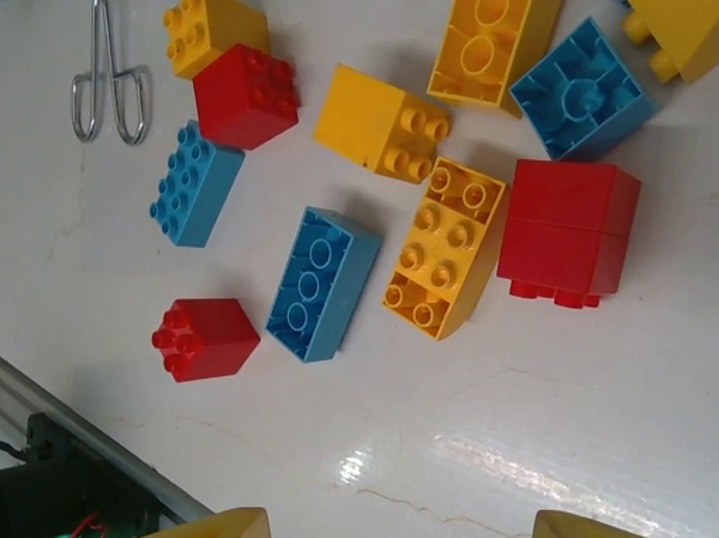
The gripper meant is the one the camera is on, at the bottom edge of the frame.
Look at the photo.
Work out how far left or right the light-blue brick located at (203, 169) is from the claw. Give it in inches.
4.2 inches left.
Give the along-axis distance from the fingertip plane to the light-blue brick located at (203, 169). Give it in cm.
23.5 centimetres.
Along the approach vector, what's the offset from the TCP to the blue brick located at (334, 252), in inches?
6.4 inches.
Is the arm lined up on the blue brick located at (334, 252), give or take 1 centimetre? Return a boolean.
False
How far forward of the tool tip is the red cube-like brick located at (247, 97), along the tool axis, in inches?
8.1 inches.
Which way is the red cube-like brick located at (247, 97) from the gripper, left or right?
Left.
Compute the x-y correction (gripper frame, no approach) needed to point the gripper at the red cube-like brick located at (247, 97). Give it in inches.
2.8 inches left / 2.2 inches up.
